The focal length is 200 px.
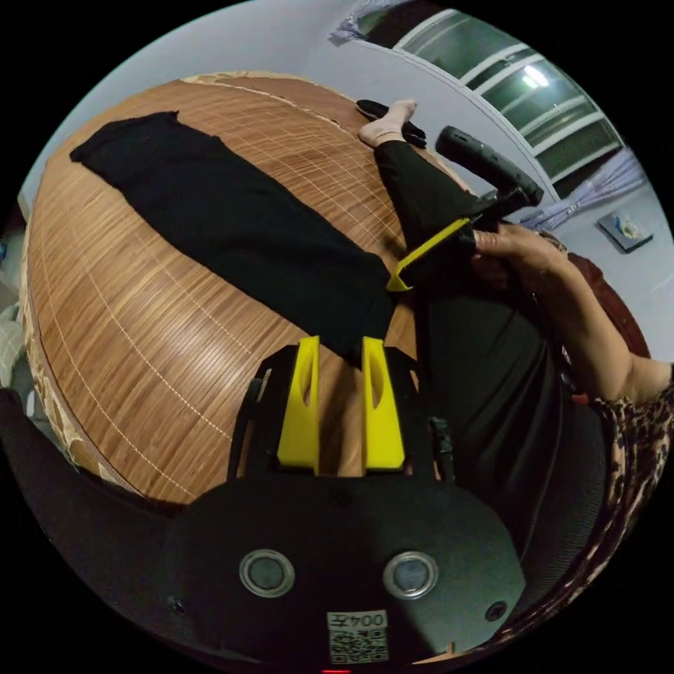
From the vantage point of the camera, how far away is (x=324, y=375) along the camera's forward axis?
203 millimetres

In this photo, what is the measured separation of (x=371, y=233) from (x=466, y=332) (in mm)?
208

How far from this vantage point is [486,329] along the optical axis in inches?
8.20

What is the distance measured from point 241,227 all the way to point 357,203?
0.22 m

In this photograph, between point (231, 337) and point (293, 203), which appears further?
point (293, 203)

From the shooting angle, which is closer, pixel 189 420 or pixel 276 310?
pixel 189 420

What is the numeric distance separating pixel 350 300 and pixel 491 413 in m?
0.22

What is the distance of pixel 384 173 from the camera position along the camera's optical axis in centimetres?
34.7

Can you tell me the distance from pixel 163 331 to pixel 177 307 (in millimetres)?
26

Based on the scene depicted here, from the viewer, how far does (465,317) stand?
0.736 feet

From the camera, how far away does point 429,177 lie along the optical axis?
28.7cm

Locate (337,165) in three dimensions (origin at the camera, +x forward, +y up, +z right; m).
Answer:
(0.305, 0.359, -0.004)

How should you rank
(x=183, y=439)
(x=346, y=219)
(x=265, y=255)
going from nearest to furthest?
(x=183, y=439), (x=265, y=255), (x=346, y=219)

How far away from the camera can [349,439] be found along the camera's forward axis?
202 mm

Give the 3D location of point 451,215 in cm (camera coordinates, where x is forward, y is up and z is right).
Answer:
(25.8, 21.1, 18.7)

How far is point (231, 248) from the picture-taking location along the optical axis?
0.556 ft

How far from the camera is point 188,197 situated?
15.1 centimetres

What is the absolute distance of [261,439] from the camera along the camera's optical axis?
0.218 ft

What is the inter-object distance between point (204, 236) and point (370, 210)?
0.28 m

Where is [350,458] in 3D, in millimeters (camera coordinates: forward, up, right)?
(197, -127, 13)

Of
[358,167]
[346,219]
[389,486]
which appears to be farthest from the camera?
[358,167]

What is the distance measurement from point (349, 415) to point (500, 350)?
0.20m

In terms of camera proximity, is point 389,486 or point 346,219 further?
point 346,219
